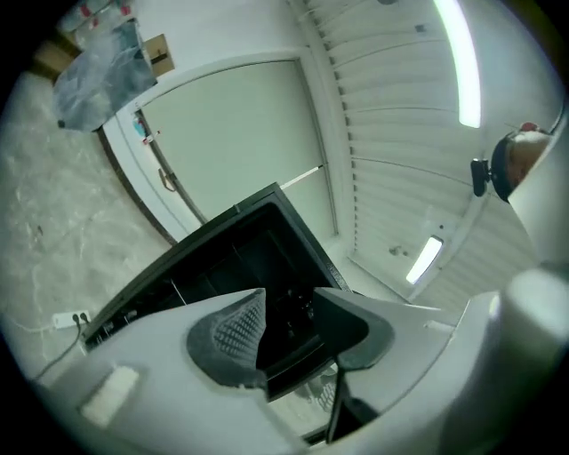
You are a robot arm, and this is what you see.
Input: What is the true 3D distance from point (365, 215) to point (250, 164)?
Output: My estimate is 2.26 m.
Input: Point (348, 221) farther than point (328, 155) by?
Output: The gap is 0.67 m.
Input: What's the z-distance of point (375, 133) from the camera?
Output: The depth is 1.39 m.
